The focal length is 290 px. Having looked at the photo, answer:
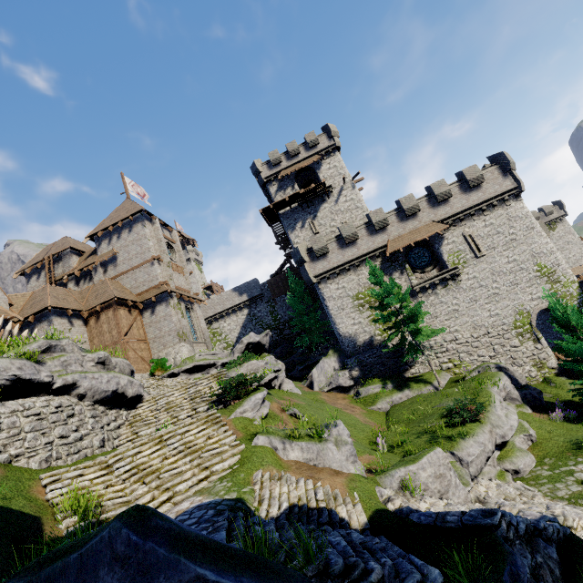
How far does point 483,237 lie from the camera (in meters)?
25.7

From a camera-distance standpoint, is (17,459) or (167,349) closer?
(17,459)

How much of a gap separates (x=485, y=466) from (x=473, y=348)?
41.4ft

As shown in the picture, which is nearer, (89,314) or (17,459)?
(17,459)

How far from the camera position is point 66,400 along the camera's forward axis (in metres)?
11.6

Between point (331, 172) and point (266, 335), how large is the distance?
21238 millimetres

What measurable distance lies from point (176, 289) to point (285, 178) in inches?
759

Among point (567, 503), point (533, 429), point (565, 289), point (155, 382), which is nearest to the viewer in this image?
point (567, 503)

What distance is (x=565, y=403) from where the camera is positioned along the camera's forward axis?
1861 cm

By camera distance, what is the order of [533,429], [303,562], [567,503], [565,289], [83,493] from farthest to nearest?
[565,289], [533,429], [567,503], [83,493], [303,562]

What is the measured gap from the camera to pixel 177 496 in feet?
27.2

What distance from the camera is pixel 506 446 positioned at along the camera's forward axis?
1435 cm

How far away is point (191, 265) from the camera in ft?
236

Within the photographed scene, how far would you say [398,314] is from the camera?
23.2 meters

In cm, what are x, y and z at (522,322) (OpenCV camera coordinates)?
(1890, 250, 2386)

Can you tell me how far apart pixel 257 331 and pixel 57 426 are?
31.5 metres

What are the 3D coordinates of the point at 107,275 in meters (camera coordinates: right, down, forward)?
(-18.22, -1.58, 28.94)

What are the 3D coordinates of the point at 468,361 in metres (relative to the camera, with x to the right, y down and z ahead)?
(14.26, 5.61, 23.45)

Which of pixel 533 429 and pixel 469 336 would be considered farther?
pixel 469 336

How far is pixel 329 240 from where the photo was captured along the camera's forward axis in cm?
2812

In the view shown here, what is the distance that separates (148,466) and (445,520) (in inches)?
340

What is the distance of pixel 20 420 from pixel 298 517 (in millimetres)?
9467

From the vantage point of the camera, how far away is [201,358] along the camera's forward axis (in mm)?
25391
